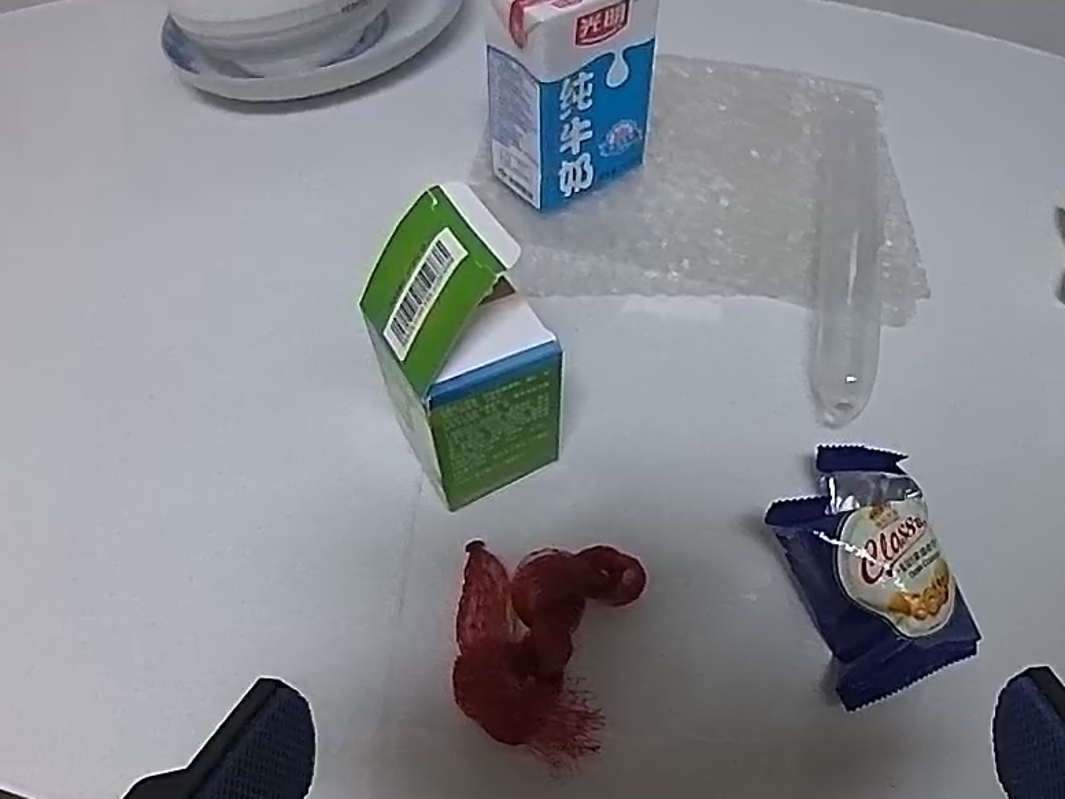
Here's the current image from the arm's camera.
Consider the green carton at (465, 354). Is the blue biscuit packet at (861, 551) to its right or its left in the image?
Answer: right
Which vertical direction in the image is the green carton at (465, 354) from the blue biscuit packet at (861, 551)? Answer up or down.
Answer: up
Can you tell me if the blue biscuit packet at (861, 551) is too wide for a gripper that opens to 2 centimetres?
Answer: yes
